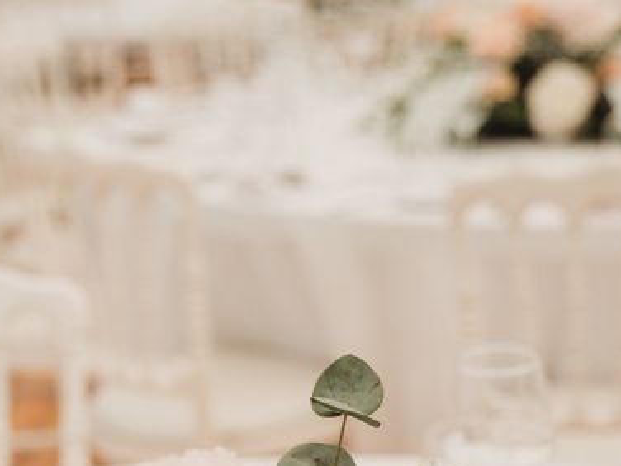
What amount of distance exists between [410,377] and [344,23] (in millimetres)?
1130

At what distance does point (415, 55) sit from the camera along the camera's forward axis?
462 cm

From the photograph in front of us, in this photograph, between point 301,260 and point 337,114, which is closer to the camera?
point 301,260

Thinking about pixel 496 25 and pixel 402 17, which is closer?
pixel 496 25

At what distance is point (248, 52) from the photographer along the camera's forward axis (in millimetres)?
5363

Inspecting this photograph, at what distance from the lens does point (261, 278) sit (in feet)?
9.78

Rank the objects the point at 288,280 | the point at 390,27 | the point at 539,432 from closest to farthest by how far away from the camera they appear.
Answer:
1. the point at 539,432
2. the point at 288,280
3. the point at 390,27

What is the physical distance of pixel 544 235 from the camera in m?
2.60

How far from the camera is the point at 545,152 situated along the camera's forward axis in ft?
10.1

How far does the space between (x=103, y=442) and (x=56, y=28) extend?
303 centimetres

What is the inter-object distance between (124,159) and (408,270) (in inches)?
23.3

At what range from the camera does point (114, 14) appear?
5831 mm

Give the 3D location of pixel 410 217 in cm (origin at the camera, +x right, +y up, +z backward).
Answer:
(19, 3, -273)

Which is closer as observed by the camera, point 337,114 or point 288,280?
point 288,280

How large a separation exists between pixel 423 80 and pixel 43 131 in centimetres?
133

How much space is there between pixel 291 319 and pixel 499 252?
55cm

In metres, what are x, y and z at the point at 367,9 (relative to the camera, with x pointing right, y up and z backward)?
(0.17, 0.65, -4.17)

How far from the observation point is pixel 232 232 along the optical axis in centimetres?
290

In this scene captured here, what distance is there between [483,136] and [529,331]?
0.86 m

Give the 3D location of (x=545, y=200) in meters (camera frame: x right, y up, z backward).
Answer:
(0.38, 0.05, -2.32)

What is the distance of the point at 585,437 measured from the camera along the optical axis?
2.50 meters

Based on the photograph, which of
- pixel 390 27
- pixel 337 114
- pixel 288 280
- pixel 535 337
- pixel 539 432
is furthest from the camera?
pixel 390 27

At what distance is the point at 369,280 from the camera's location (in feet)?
9.17
